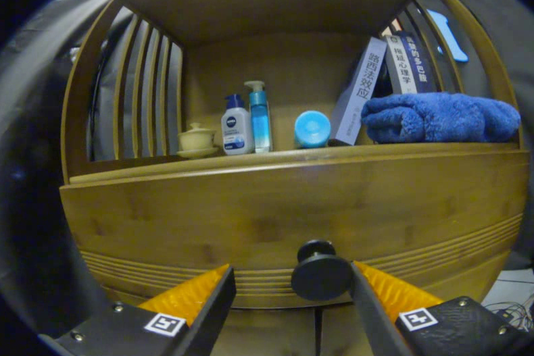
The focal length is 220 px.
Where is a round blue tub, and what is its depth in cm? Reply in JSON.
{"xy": [311, 129], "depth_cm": 17.7}
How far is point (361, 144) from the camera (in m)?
0.345
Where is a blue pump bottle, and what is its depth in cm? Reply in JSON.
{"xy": [259, 117], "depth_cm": 42.1}
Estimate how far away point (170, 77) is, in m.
0.417
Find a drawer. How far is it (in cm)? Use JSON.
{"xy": [293, 217], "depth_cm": 15.4}
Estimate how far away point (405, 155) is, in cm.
15.1
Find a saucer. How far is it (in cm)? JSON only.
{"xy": [198, 153], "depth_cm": 40.3}
